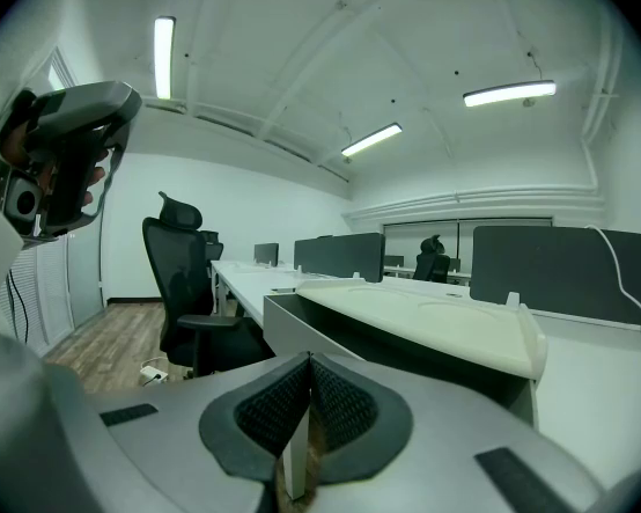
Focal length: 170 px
**So how far is pixel column 252, row 191 from pixel column 343, row 236 in m? Tell me briefly.**
Approximately 3.0 metres.

**For pixel column 273, row 184 and pixel column 231, row 165, which is farther from the camera? Answer in a sentence.**
It would be pixel column 273, row 184.

**Taking pixel column 343, row 236 as the closer one, how much farther is pixel column 252, row 215 in m? Tell me briefly.**
by 2.3 metres

**Estimate the camera's range to pixel column 252, row 191. Measure in m. Answer in a sentence.**
The camera is 3.3 metres from pixel column 252, row 191.

